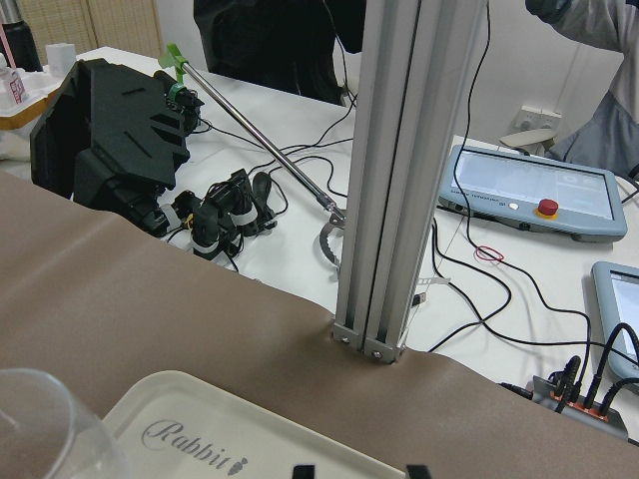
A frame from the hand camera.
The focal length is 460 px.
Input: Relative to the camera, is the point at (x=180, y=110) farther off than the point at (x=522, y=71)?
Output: No.
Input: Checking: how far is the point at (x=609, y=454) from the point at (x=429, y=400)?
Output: 5.7 inches.
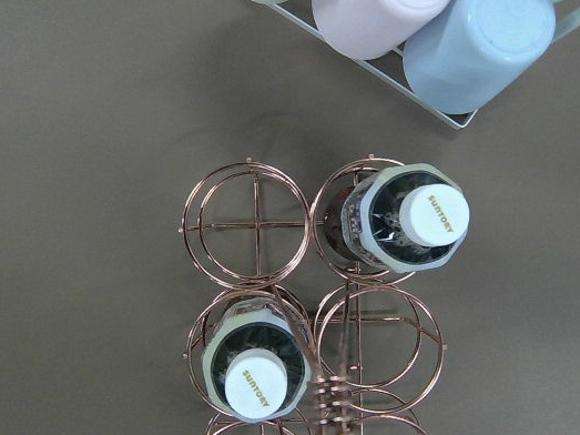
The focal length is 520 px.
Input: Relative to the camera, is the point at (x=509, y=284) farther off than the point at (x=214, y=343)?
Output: Yes.
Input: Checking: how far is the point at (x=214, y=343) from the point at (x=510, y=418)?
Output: 12.5 inches.
